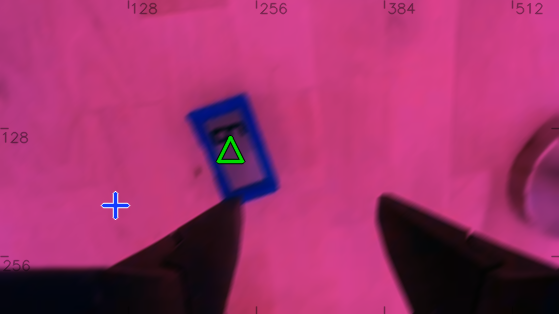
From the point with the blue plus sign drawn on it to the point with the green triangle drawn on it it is 8 cm.
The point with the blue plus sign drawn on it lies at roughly 18 cm from the camera.
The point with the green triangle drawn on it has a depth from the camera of 17 cm.
